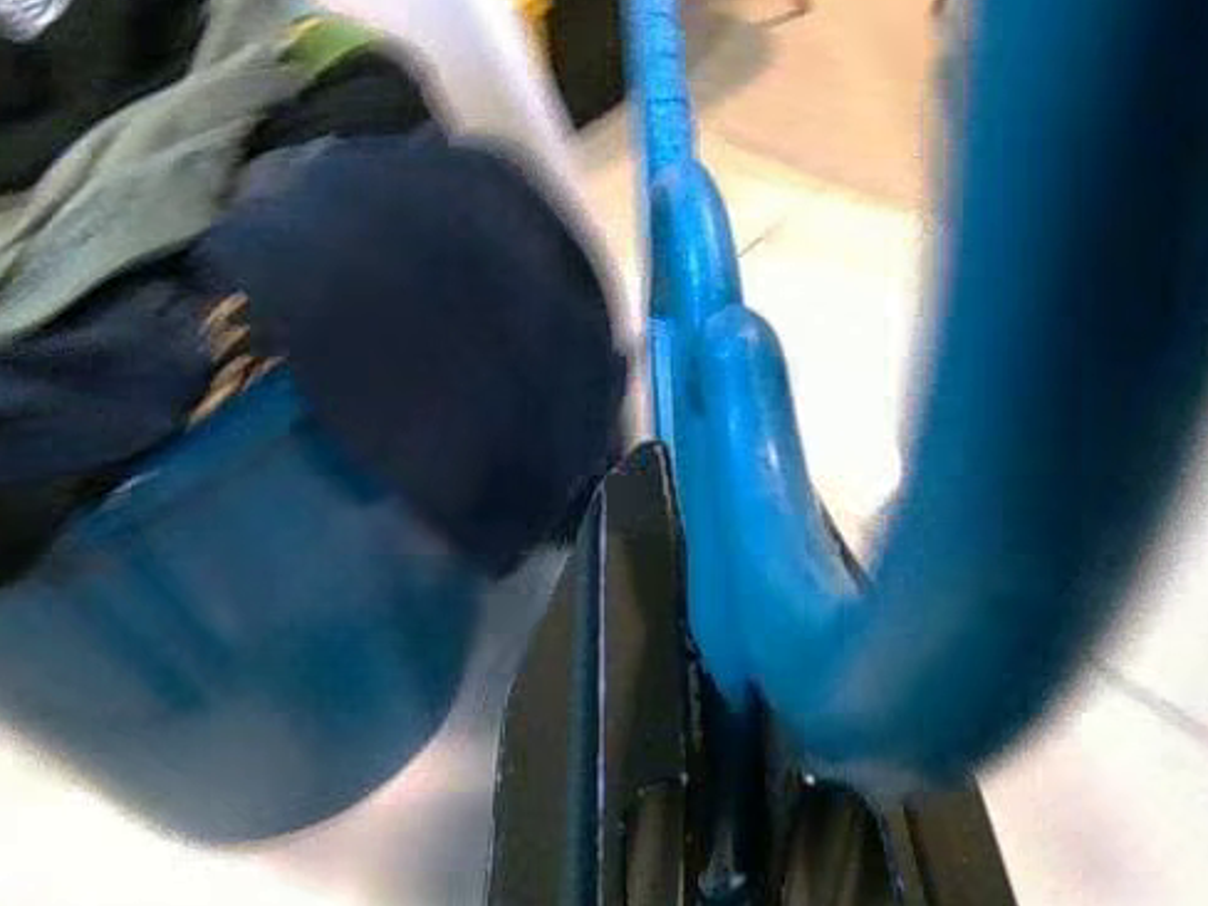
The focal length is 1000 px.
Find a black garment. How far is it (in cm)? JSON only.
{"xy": [422, 288], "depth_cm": 28.9}
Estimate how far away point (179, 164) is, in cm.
29.7
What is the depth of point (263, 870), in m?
0.457
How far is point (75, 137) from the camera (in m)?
0.330
